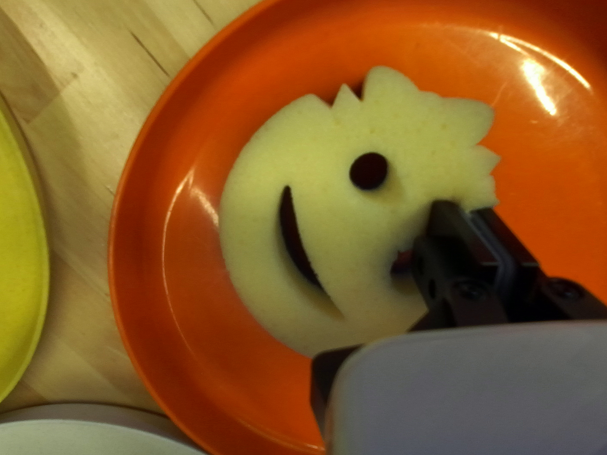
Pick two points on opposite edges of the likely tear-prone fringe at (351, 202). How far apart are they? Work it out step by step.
Actual span ≈ 10.3 cm
Opposite edges: (268, 330), (425, 91)
Span in pixels = √((425 - 268)² + (330 - 91)²) = 286 px
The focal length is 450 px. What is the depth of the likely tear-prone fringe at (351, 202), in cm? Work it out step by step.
Depth = focal length × actual span / span in pixels = 450 × 10.3 / 286 = 16.2 cm
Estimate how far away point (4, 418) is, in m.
0.232
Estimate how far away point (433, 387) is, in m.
0.070
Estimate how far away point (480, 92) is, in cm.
17.9
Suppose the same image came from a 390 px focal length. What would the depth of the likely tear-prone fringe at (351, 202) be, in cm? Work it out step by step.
Depth = focal length × actual span / span in pixels = 390 × 10.3 / 286 = 14.0 cm
